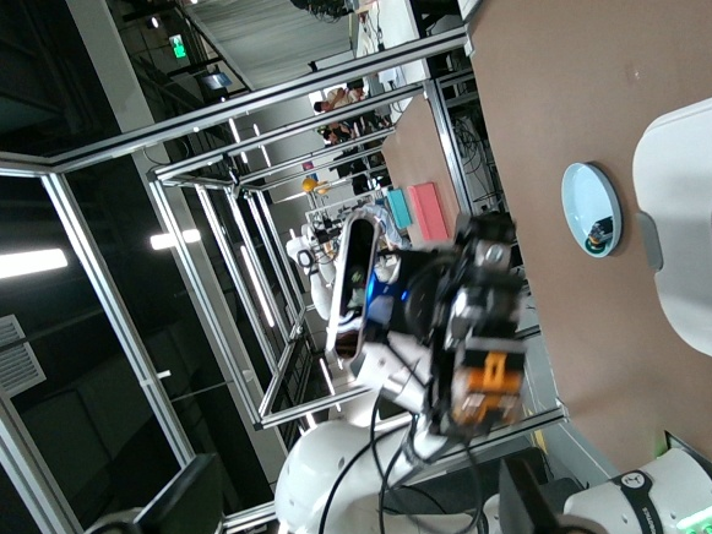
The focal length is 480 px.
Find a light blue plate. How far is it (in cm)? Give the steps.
Location: (590, 199)
Edge pixels: (576, 163), (607, 255)
Size in pixels = √((607 - 576)² + (255 - 163)²) = 97 px
True size ≈ 17.9 cm
Distance from the camera = focal length · true size / size in pixels = 480 · 17.9 / 97 = 88.6 cm
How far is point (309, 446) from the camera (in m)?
0.595
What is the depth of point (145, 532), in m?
0.112
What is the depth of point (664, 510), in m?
0.778
